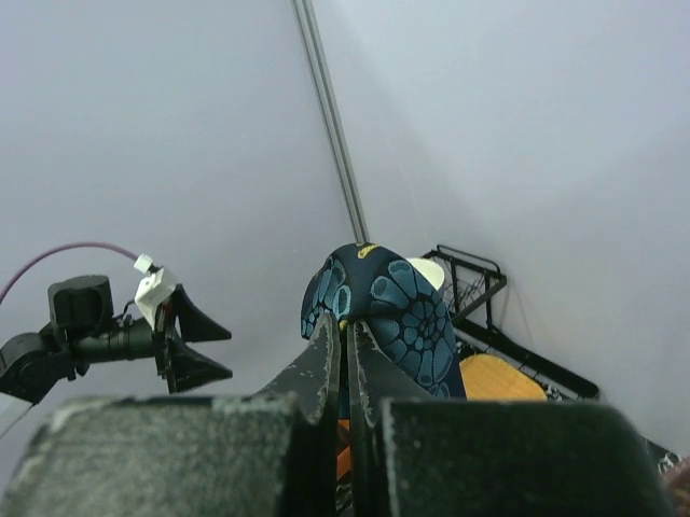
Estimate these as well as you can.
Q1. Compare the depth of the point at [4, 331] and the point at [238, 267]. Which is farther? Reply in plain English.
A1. Farther: the point at [238, 267]

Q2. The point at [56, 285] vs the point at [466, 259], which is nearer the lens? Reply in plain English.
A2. The point at [56, 285] is nearer the lens.

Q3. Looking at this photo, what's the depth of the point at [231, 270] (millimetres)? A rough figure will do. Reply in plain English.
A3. 986 millimetres, roughly.

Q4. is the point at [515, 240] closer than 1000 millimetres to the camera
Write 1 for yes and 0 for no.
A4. 1

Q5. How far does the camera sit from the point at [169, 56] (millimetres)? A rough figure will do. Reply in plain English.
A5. Looks like 785 millimetres.

